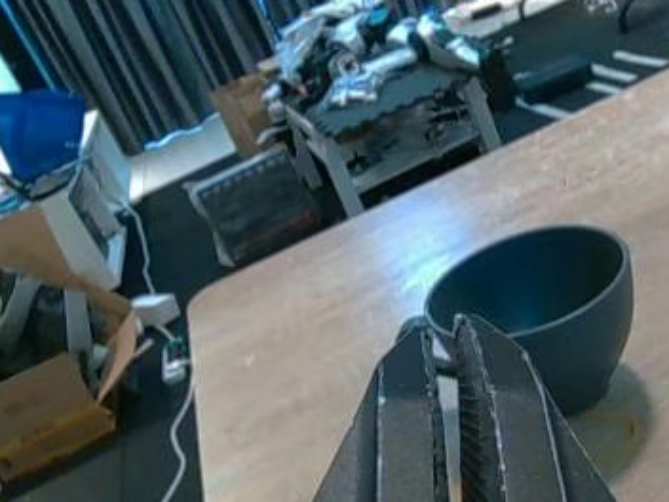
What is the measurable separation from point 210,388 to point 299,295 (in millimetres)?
106

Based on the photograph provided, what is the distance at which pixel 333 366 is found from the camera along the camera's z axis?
1.557ft

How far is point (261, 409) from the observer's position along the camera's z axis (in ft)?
1.525

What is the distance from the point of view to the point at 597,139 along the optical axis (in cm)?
61.8

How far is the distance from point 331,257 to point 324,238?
4.6 centimetres

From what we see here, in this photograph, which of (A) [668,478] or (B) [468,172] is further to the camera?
(B) [468,172]

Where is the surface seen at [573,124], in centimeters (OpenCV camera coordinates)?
(21.0, -11.1, 66.5)

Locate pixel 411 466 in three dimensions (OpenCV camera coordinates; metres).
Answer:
(0.008, 0.022, 0.078)

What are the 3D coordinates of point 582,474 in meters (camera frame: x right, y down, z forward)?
(0.024, 0.022, 0.074)

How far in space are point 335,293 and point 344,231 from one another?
109 millimetres

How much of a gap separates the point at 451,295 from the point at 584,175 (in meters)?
0.236

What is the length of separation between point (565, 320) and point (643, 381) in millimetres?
68

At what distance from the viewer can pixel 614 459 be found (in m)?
0.318

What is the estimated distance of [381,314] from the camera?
50.8 cm

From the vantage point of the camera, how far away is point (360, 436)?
8.4 cm

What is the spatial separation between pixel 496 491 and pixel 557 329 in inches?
10.07

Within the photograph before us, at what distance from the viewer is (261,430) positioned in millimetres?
446

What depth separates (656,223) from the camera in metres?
0.470

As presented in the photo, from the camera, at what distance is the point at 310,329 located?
529 millimetres
